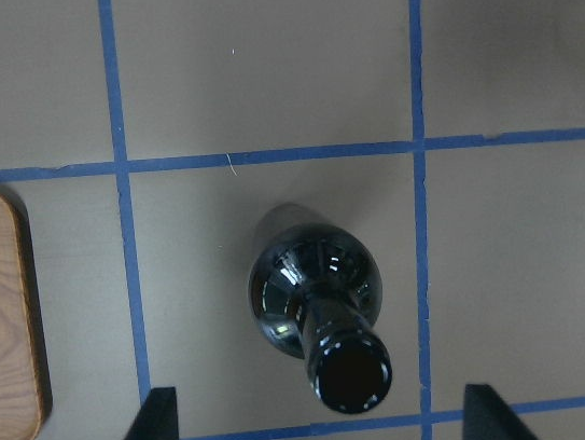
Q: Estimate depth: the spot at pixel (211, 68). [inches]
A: 15.4 inches.
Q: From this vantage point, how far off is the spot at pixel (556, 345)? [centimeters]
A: 44.6 centimeters.
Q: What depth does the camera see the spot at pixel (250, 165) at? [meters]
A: 0.403 meters.
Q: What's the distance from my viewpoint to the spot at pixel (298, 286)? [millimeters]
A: 240 millimeters.
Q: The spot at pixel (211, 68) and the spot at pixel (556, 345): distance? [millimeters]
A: 380 millimeters.
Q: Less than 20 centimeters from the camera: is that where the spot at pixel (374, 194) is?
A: Nope.
